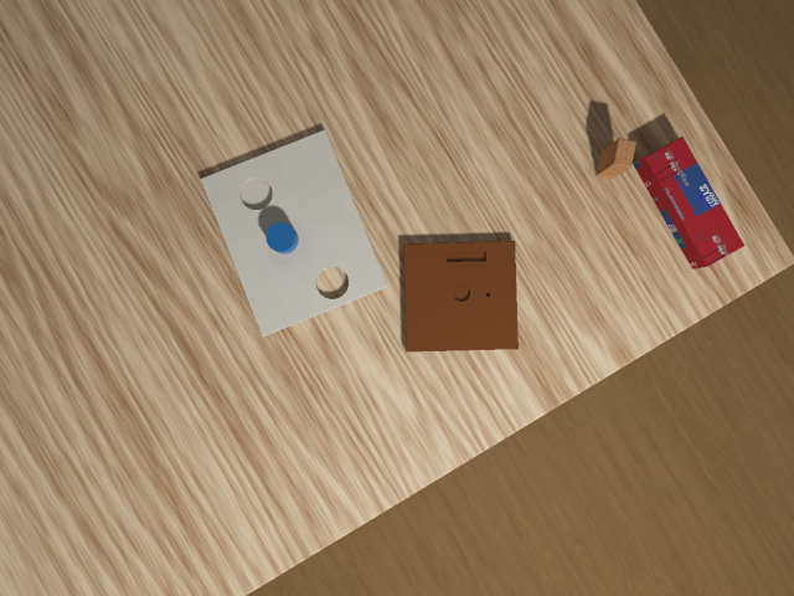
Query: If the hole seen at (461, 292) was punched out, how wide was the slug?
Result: About 1.8 cm.
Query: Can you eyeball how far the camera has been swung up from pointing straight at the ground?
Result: About 2°.
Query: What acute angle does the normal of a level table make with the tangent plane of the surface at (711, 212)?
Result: About 90°.
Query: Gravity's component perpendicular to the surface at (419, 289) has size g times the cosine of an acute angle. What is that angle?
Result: About 0°.
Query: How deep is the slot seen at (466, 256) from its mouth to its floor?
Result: About 0.4 cm.
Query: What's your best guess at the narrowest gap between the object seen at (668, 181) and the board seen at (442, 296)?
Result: About 15.3 cm.
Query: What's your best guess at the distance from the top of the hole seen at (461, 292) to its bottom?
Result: About 0.3 cm.
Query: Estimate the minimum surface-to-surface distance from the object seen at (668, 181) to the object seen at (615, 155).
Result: About 1.8 cm.
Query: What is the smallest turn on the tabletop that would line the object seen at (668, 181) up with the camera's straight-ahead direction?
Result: About 34°.
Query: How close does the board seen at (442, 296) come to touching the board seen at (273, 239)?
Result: About 1.7 cm.
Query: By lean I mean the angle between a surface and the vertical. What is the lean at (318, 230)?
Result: About 90°.
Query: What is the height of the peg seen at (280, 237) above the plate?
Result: About 2.1 cm.
